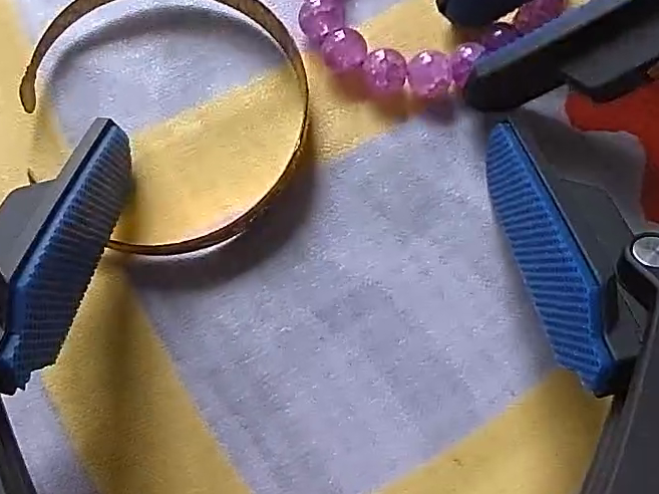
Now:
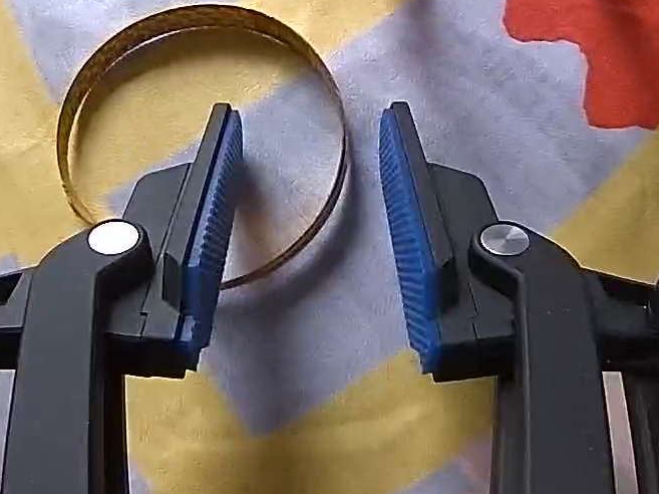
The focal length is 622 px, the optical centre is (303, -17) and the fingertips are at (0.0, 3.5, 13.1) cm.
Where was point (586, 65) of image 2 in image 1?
[644, 157]
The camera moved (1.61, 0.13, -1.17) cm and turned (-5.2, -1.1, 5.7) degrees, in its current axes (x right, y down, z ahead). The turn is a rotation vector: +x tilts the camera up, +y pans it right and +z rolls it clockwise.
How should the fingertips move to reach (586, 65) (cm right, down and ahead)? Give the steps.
Match in image 1: (644, 157)
Lens distortion: too large to triangulate
Depth by eye ≈ 13.3 cm
Right of the camera ≈ 6.6 cm
Down from the camera ≈ 1.9 cm
From the fingertips = (right, down, depth) − fingertips = (6.6, 1.9, 13.3) − (0.0, 3.5, 13.1) = (6.6, -1.6, 0.2) cm
Would closing now pinch that exact spot? no
